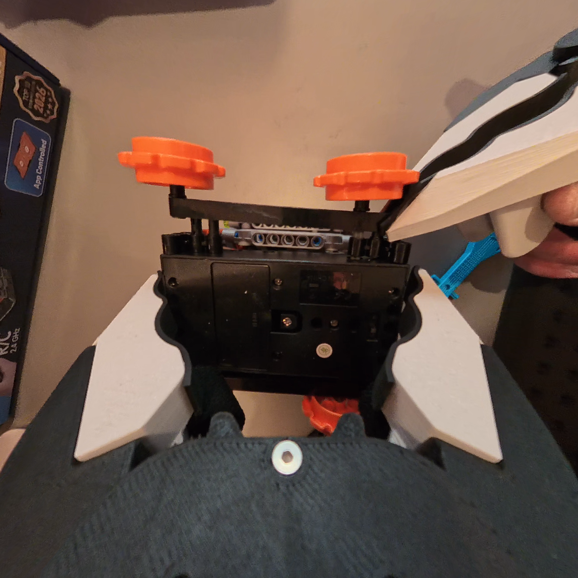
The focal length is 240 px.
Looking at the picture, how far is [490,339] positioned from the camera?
212 mm

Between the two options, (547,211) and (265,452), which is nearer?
(265,452)

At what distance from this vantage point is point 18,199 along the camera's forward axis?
195mm

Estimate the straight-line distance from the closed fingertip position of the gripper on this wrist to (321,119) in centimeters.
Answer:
14.0

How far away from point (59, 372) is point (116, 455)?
0.262m

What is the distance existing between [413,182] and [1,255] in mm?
296

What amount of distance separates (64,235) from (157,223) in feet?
0.291

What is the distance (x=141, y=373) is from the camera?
71mm

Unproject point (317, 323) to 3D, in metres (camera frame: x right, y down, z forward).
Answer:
(0.013, 0.015, 0.109)

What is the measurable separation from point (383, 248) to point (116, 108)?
0.259m

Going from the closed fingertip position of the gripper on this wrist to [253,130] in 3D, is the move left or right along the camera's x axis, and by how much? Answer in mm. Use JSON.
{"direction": "left", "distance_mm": 30}

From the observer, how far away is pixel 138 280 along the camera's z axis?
22.3 centimetres

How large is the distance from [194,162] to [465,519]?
12.1 centimetres

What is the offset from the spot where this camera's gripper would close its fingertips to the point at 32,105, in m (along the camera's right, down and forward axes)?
(-0.199, -0.127, 0.036)

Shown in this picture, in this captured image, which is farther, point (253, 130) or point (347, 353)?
point (253, 130)

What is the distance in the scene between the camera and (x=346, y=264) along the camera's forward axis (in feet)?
0.325

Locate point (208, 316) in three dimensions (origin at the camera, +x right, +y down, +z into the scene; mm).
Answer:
(-36, 12, 109)

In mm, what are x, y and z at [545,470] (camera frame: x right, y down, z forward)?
(53, 38, 51)

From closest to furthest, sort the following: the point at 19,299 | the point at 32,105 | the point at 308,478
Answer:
the point at 308,478 < the point at 32,105 < the point at 19,299

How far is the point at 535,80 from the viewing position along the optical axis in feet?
0.354

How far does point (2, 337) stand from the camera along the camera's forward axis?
8.32 inches

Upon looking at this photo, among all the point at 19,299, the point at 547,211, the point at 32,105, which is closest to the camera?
the point at 547,211

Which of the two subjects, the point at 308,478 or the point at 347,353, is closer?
the point at 308,478

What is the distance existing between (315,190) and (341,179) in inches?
5.05

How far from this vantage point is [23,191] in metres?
0.197

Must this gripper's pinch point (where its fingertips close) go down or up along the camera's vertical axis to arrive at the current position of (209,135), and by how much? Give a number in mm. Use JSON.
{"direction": "up", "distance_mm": 117}

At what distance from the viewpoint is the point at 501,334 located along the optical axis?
0.672 ft
